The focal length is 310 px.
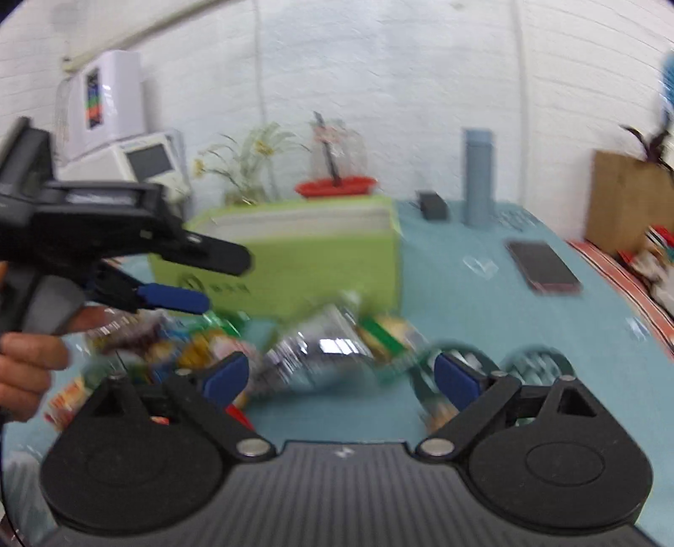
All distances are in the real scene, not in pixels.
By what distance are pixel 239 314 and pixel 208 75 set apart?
0.775 meters

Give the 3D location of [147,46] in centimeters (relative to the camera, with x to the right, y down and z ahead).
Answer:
(-65.8, -76.5, 65.3)

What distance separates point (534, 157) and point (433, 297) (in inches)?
23.26

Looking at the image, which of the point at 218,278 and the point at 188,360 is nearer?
the point at 188,360

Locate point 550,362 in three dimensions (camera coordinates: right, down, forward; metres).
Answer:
(0.181, 0.075, 0.229)

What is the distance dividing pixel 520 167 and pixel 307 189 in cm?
54.3

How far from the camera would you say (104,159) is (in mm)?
602

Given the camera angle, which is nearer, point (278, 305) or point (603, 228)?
point (278, 305)

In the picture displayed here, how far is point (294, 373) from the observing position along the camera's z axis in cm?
20.2

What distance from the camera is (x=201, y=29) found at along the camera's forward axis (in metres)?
0.623

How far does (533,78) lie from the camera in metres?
0.557

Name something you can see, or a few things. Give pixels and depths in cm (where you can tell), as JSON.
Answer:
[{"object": "phone", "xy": [544, 267], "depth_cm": 37.0}, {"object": "cardboard box", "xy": [628, 198]}, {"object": "red basket", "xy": [340, 189], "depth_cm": 62.2}, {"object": "green box", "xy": [295, 261], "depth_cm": 29.4}, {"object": "small black box", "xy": [432, 205], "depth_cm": 60.7}, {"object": "tall blue tumbler", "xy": [477, 177], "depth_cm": 51.7}]

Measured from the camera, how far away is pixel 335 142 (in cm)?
66.3

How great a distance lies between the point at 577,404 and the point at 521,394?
19 mm

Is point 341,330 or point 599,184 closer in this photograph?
point 341,330

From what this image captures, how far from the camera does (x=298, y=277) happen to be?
302 mm

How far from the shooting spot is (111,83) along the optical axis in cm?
53.7

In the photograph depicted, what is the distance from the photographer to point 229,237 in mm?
461
